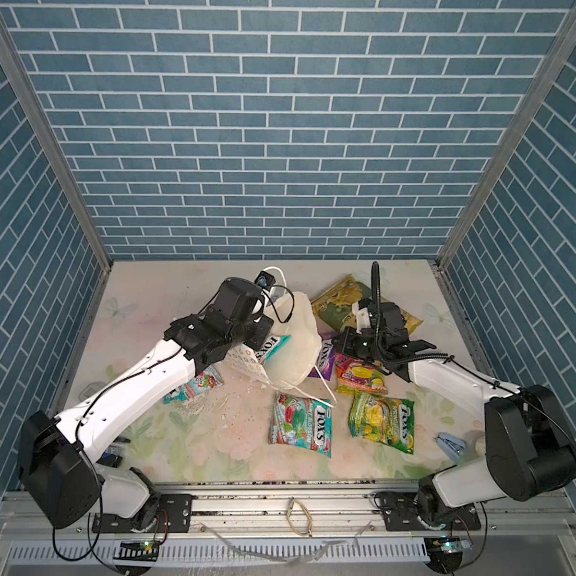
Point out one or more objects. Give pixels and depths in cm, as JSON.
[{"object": "teal snack packet in bag", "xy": [303, 422], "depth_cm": 84.5}, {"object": "green Fox's mint candy bag", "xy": [210, 379], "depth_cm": 92.7}, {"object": "white printed paper bag", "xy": [294, 367], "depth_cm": 88.1}]
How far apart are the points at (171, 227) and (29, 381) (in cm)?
59.3
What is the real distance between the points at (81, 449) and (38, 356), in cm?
60.9
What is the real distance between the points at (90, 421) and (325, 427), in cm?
58.6
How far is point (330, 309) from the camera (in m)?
1.033
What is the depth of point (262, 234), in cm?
116.8
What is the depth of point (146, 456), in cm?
83.0
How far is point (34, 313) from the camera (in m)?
0.880
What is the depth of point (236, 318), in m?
0.585
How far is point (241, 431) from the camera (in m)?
0.867
